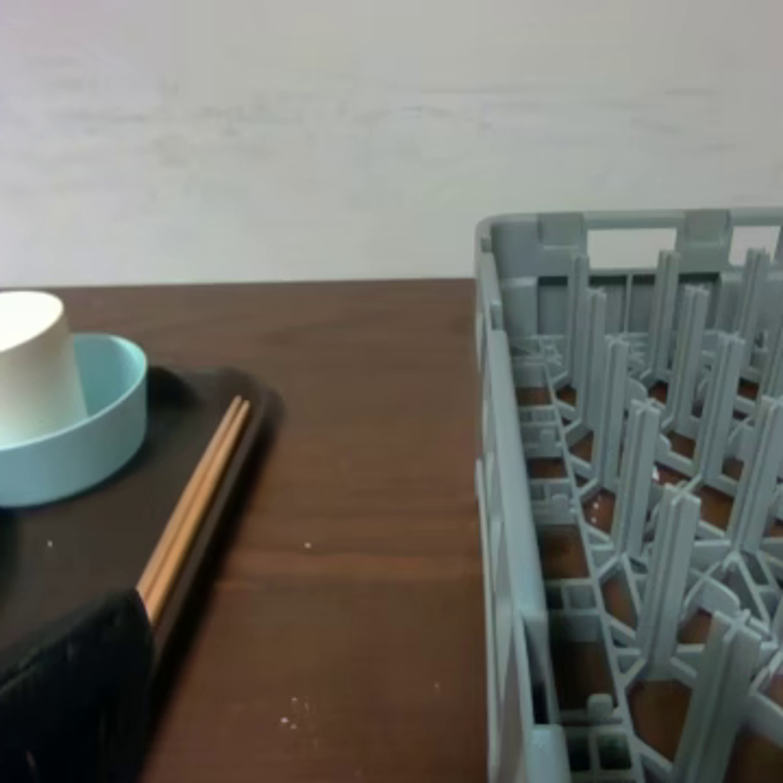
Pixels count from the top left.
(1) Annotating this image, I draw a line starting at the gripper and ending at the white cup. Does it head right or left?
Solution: Left.
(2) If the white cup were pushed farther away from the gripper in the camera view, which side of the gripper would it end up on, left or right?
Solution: Left.
